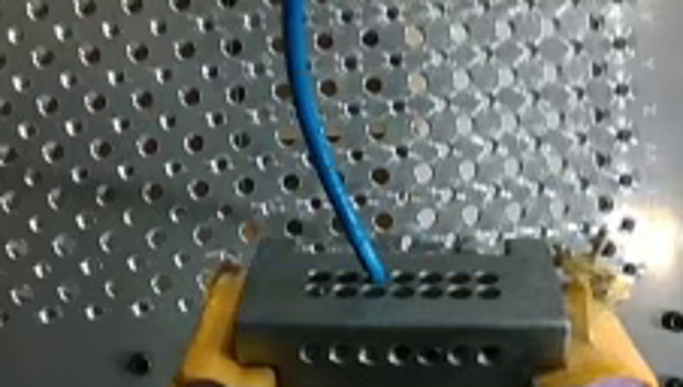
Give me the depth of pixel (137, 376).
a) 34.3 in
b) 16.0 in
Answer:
b
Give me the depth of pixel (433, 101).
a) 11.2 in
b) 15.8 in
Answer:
b
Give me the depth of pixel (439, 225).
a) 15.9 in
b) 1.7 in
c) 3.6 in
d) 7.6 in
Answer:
a
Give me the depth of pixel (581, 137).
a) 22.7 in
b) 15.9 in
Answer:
b
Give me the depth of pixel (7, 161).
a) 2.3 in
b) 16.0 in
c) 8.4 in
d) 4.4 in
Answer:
b
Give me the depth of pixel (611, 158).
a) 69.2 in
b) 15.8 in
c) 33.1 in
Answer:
b
